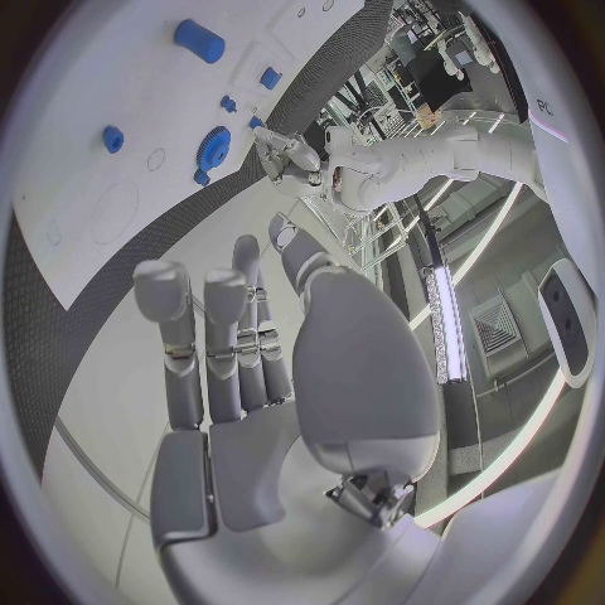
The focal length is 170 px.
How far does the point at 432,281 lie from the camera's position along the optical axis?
567mm

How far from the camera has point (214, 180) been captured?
29.9cm

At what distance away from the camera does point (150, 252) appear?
24.7cm

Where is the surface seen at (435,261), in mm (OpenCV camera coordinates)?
(582, -138, 569)

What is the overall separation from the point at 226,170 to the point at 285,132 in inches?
10.35

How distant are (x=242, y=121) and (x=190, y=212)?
188mm

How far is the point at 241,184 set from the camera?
0.483 meters

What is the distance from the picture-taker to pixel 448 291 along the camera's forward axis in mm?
517

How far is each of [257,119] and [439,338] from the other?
769mm

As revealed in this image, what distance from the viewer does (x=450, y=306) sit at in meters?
0.502

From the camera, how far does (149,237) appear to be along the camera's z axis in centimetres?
21.4

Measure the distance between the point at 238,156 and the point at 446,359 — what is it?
32.31 inches

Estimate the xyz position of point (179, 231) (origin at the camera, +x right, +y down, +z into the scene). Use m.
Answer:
(-0.263, -0.129, 0.319)

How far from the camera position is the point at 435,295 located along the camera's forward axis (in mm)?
552

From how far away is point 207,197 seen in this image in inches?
13.19

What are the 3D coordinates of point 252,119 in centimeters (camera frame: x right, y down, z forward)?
(-8.0, -26.7, 23.5)
